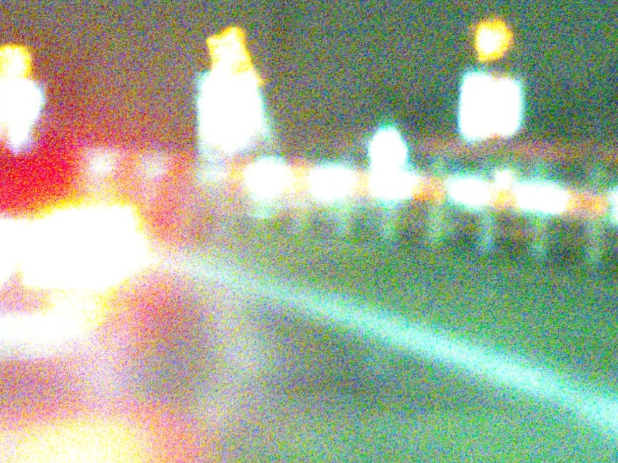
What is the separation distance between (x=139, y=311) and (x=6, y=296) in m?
0.65

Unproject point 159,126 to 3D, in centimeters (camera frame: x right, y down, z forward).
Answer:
(-199, -139, 3245)

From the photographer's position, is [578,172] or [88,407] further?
[578,172]

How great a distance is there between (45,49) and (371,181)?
13.2 metres

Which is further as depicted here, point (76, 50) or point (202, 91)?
point (76, 50)

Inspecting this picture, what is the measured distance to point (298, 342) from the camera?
107ft

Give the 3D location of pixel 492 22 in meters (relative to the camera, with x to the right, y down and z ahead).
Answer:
(1.90, -2.14, 25.12)

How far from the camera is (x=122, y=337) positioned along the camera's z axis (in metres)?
11.8

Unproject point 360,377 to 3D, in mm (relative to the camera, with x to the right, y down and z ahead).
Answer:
(282, 800, 13511)

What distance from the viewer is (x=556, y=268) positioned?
21.7m

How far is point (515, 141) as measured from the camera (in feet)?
82.1

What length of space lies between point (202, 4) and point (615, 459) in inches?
890

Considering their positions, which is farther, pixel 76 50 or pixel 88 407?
pixel 76 50

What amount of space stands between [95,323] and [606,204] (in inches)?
411

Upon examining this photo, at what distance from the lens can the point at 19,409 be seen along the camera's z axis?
11.9 meters

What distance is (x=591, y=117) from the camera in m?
24.9

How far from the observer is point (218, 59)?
107ft

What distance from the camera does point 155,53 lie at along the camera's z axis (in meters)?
32.3

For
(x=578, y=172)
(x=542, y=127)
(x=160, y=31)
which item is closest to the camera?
(x=578, y=172)

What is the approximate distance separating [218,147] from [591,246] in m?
8.63

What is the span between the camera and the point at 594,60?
81.6ft

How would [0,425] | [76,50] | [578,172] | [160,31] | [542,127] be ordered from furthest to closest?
[76,50]
[160,31]
[542,127]
[578,172]
[0,425]

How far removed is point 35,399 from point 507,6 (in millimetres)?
13805
